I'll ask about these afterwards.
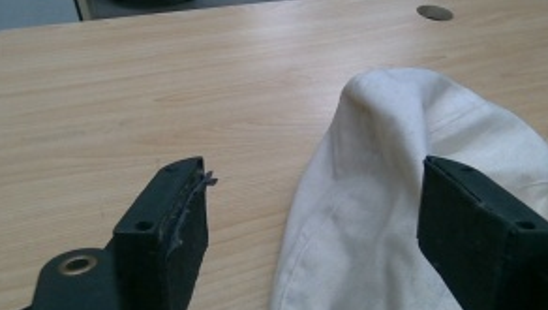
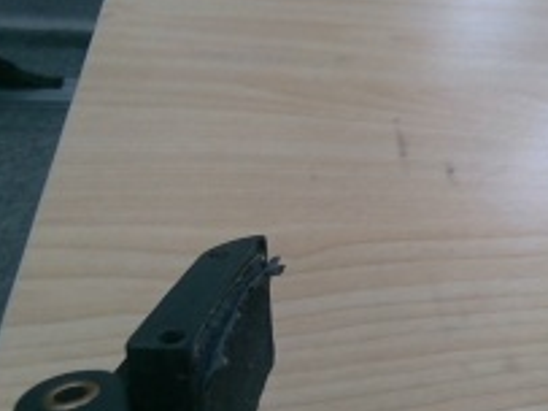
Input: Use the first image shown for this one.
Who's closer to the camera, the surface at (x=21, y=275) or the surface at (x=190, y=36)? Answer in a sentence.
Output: It's the surface at (x=21, y=275).
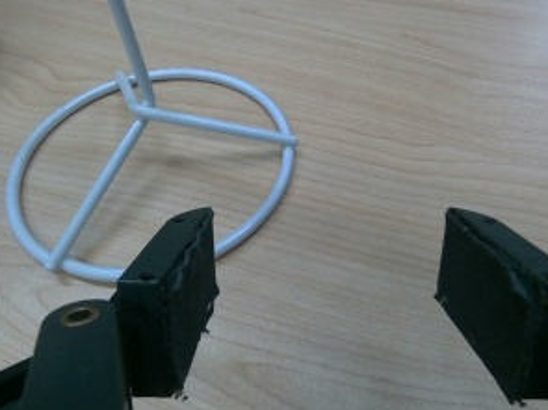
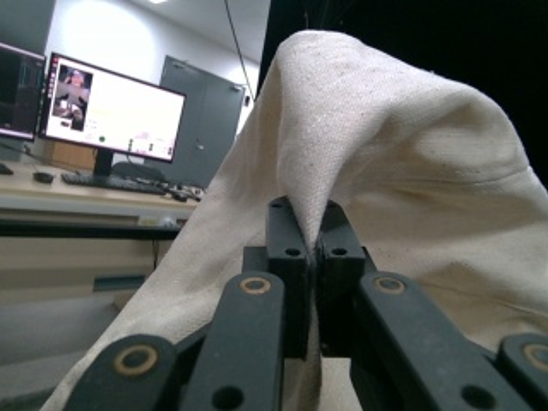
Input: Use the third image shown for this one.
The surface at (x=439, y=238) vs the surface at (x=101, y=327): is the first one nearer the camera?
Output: No.
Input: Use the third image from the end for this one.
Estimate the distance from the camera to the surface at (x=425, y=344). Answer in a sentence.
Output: That's 20 cm.
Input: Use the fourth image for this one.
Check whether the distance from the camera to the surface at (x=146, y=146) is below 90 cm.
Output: No.
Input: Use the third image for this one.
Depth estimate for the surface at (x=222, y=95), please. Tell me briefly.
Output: Maybe 23 cm.
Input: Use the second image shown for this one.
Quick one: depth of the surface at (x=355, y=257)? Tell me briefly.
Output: Depth: 22 cm.
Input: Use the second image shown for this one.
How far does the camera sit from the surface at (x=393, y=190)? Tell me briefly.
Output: About 25 cm from the camera.
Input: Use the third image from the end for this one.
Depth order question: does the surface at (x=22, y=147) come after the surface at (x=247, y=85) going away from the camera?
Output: Yes.
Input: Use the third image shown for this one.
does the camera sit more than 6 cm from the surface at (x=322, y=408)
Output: Yes.
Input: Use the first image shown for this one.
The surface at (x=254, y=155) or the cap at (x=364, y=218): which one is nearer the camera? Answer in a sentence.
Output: That's the cap at (x=364, y=218).
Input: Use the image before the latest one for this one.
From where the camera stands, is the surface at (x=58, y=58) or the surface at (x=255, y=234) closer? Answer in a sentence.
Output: The nearer one is the surface at (x=255, y=234).
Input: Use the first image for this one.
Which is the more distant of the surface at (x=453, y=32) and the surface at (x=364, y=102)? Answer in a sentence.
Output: The more distant is the surface at (x=453, y=32).
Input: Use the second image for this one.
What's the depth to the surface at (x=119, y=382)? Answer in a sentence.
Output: The depth is 7 cm.
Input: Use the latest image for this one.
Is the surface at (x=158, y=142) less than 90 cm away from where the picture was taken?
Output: No.
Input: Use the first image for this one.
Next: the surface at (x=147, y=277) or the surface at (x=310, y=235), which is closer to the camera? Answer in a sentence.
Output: The surface at (x=147, y=277) is closer.
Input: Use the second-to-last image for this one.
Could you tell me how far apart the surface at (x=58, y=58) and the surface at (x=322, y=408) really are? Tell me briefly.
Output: 26 cm
